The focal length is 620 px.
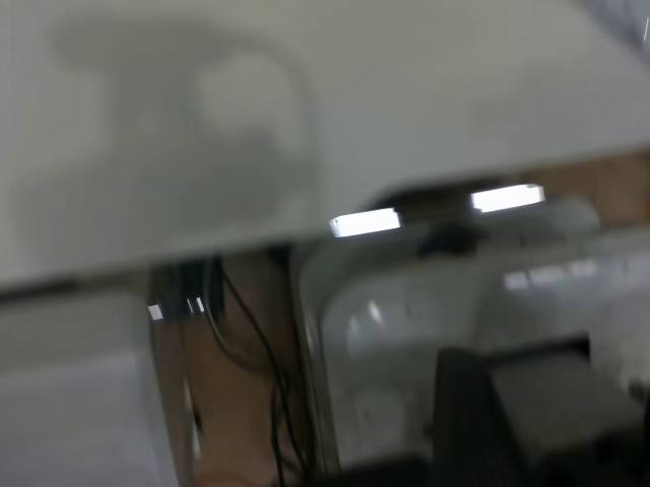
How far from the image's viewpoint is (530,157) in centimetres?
45.1

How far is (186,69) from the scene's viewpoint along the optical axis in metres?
0.384

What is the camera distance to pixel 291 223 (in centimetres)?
42.7

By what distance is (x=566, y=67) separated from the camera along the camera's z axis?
0.437 m

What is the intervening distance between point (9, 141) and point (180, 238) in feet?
0.376

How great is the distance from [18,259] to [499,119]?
13.05 inches

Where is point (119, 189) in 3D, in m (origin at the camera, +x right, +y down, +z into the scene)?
(-0.134, -0.039, 0.396)

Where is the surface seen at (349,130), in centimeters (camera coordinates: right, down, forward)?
(1.2, -8.1, 41.7)

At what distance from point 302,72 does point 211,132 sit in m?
0.069

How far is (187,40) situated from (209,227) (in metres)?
0.118

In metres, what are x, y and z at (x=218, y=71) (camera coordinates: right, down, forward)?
(-0.070, -0.112, 0.389)

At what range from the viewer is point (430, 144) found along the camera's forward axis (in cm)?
43.2

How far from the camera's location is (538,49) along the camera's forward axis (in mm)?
429

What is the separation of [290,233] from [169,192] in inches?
3.36

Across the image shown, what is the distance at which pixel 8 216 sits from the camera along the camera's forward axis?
38.6 cm

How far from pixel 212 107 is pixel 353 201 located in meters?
0.113

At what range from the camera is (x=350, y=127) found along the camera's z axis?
417mm

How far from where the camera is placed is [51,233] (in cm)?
39.5
